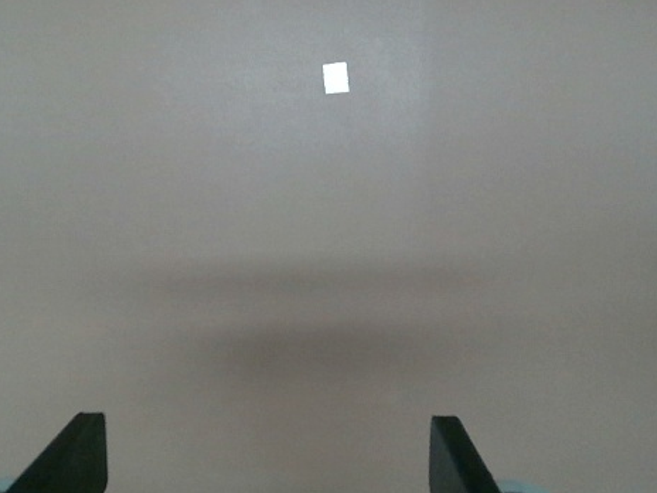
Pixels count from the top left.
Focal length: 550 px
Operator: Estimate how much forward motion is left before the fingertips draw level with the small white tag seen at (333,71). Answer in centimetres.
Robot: 40.9 cm
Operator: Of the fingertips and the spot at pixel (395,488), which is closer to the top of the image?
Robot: the fingertips
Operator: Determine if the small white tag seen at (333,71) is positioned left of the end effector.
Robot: nope
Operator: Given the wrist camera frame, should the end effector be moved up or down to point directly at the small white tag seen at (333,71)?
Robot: up
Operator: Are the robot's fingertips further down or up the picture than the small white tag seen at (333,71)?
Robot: down
